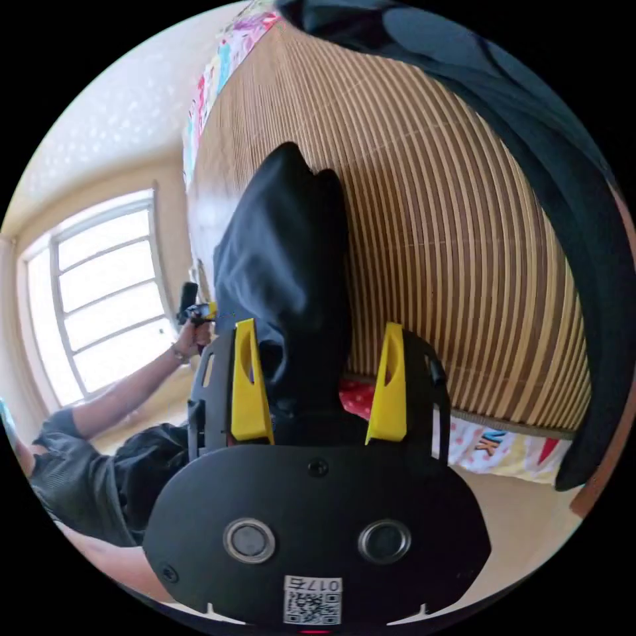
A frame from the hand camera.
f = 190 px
How far into the scene is point 414,299, counting from the camera?
Roughly 10.0 centimeters from the viewpoint.
how far between point 414,299 and point 384,241
About 3.9 centimeters apart.
What's the range from the camera to point 384,241?
It's roughly 10.2 centimeters from the lens.
How far away does point 407,305 sit from the point where this was shot?
Looks like 10.4 centimeters.
